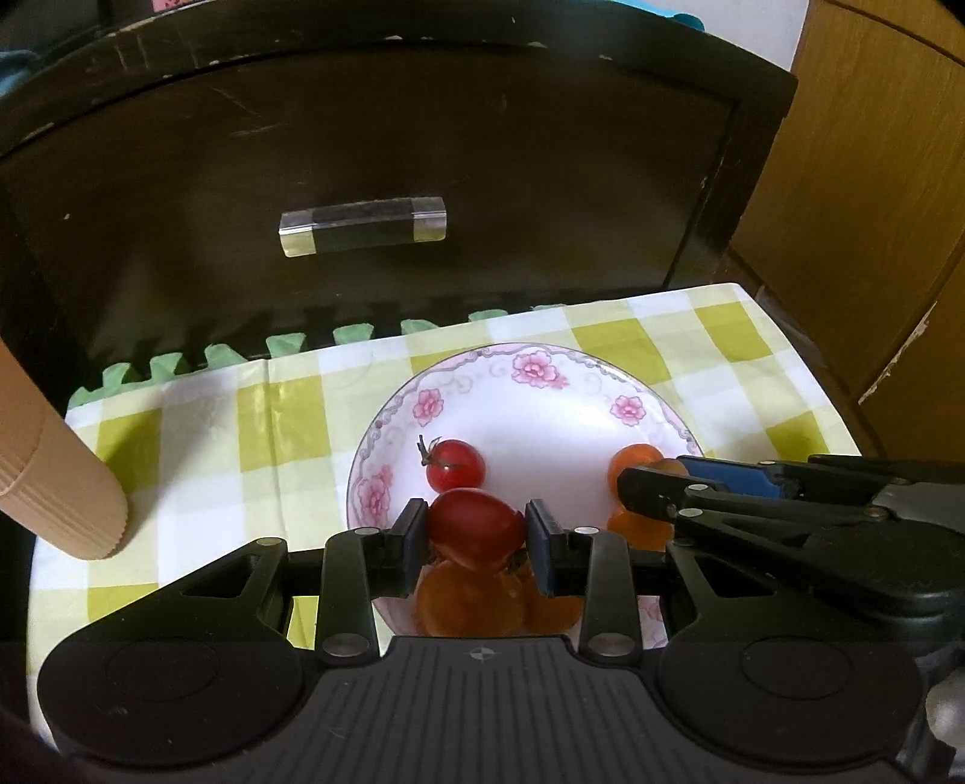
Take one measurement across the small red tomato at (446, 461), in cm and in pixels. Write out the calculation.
Real span ≈ 2.9 cm
Opposite edges: (422, 465), (482, 457)
Span in the image = √((482 − 422)² + (465 − 457)²) = 61 px
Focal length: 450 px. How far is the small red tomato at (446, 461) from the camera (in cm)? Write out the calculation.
Distance = focal length × real span / span in the image = 450 × 2.9 / 61 = 21.4 cm
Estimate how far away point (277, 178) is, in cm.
19.6
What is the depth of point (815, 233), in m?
0.581
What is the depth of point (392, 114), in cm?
18.5
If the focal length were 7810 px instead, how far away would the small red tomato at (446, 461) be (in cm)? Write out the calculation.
Distance = focal length × real span / span in the image = 7810 × 2.9 / 61 = 371.3 cm
